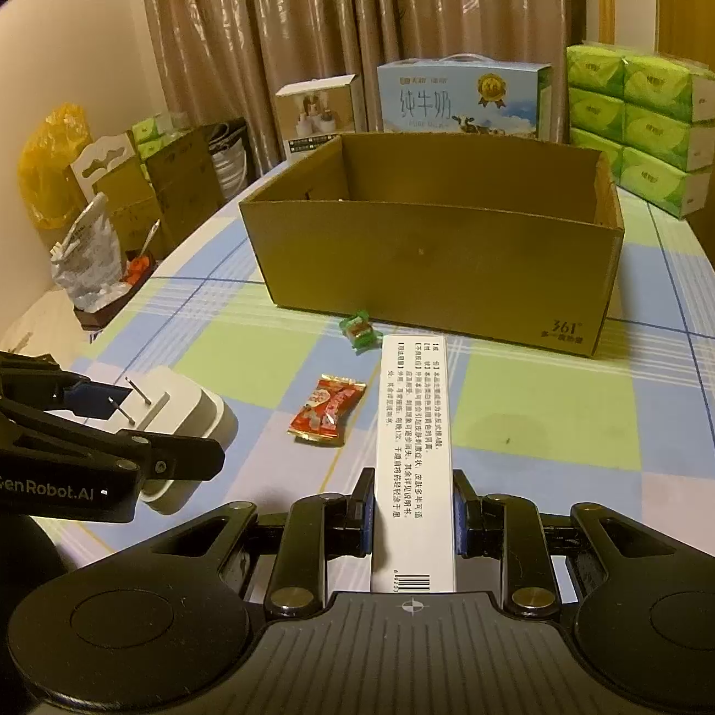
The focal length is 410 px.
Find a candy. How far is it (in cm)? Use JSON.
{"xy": [359, 328], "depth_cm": 38.4}
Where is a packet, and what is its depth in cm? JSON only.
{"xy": [328, 410], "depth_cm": 31.2}
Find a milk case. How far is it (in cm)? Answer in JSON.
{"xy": [462, 102], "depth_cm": 54.7}
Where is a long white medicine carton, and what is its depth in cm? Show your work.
Pixel: (414, 440)
Edges: (375, 463), (451, 463)
Size in pixels = 451 − 375 = 76 px
Real size ≈ 2.3 cm
Distance = focal length × real size / size in pixels = 410 × 2.3 / 76 = 12.4 cm
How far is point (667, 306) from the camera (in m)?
0.394
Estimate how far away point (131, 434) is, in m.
0.127
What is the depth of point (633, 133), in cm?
51.4
